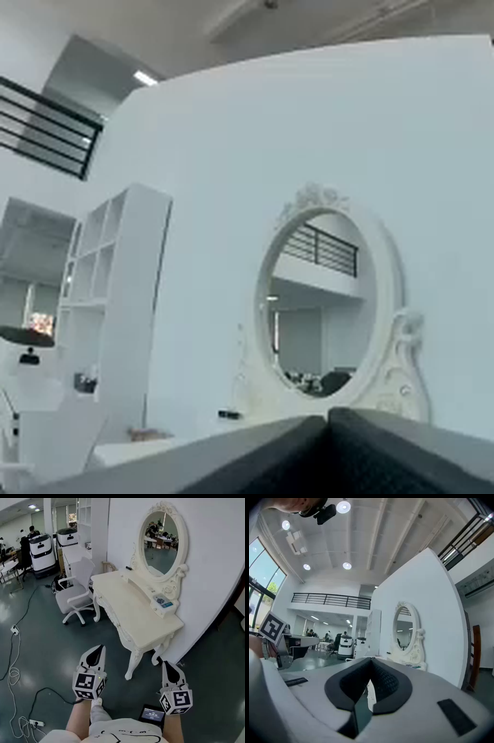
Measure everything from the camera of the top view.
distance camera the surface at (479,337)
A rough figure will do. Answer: 2 feet.
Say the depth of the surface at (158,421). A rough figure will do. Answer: 5 feet.
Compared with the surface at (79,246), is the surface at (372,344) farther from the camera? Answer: Nope.
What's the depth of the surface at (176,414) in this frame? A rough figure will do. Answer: 4 feet.
